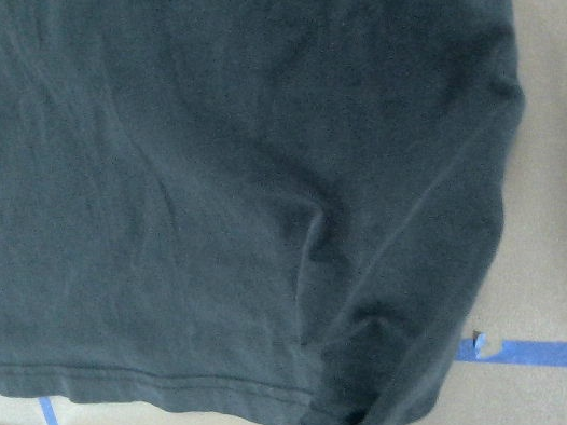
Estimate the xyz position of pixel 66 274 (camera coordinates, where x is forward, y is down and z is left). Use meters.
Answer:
(0.270, 0.033, 0.117)

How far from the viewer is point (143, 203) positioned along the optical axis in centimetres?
23.6

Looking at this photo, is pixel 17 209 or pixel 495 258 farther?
pixel 17 209

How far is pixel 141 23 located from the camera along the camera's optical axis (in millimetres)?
211

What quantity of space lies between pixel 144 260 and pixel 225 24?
0.385 feet

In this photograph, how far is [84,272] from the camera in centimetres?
26.4

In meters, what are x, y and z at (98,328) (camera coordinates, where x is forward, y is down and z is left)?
(0.271, 0.063, 0.100)

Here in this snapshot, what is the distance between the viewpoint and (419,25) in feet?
0.557

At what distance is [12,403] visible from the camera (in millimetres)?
327

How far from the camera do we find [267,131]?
0.660 feet

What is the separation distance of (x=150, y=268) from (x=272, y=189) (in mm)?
80

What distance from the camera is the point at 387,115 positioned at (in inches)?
7.14

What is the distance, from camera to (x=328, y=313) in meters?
0.205

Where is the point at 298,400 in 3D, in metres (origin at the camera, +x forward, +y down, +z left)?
(0.230, 0.087, -0.007)

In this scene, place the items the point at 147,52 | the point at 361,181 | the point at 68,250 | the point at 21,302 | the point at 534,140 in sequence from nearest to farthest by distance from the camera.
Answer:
the point at 534,140 < the point at 361,181 < the point at 147,52 < the point at 68,250 < the point at 21,302

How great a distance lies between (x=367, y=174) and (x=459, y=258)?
0.150 feet

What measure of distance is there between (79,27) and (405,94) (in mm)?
147

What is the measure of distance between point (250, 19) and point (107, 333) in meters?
0.178

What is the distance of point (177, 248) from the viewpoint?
0.768 feet

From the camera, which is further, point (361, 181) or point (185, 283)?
point (185, 283)

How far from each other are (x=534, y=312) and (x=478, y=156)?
2.41 inches

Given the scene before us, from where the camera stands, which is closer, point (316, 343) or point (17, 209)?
point (316, 343)

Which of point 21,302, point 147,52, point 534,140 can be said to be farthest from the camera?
point 21,302
